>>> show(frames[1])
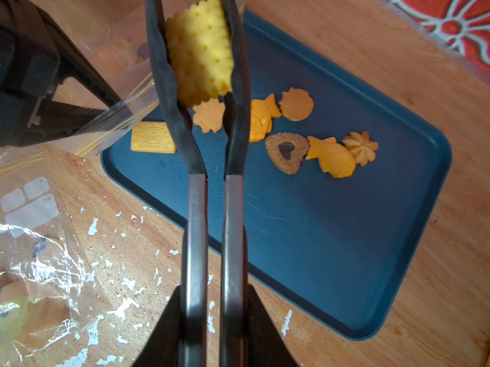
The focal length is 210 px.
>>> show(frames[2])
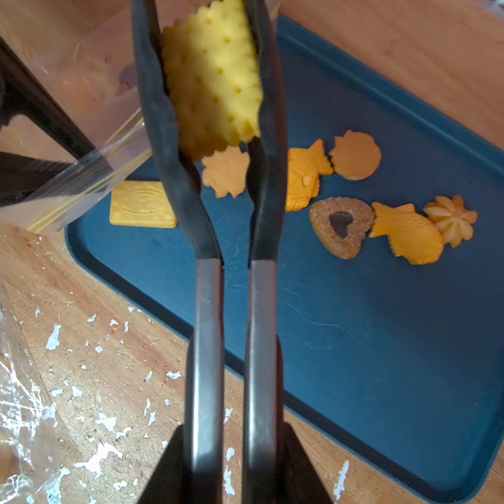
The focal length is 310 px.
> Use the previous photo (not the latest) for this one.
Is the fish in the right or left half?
right
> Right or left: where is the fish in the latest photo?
right
